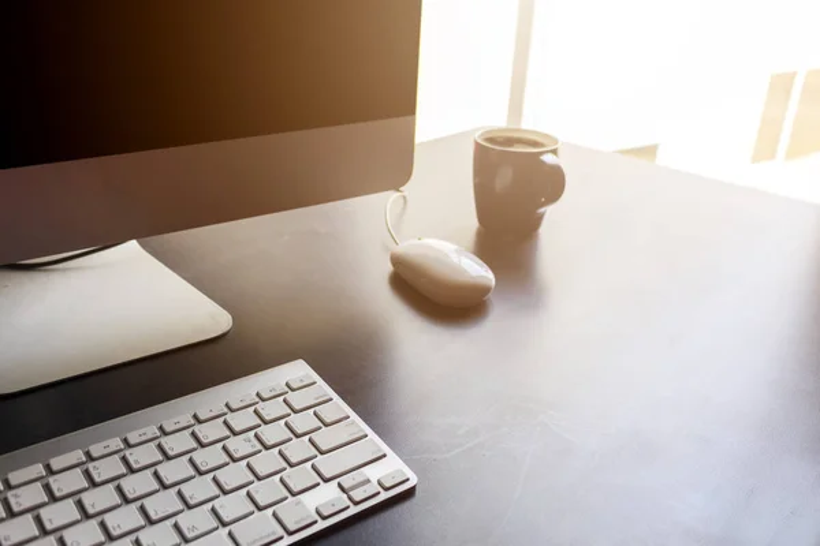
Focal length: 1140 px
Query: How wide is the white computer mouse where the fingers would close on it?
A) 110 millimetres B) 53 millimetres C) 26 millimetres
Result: B
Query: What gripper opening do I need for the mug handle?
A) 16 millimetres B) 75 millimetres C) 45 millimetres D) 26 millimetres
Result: D
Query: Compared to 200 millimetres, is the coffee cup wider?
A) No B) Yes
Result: A
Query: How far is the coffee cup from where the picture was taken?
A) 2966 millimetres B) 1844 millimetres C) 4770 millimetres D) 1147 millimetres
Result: D
